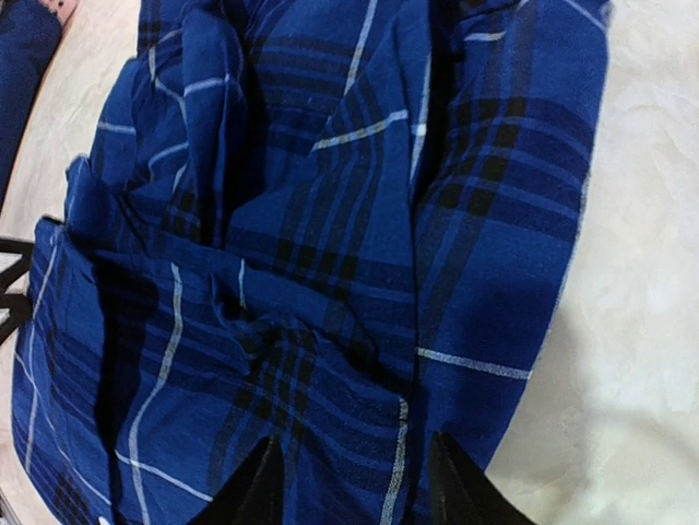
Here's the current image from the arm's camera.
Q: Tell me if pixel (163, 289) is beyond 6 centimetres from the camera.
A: Yep
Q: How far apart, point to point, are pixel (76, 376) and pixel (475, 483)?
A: 14.5 centimetres
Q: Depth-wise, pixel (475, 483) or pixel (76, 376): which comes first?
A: Pixel (475, 483)
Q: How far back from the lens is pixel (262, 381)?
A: 12.1 centimetres
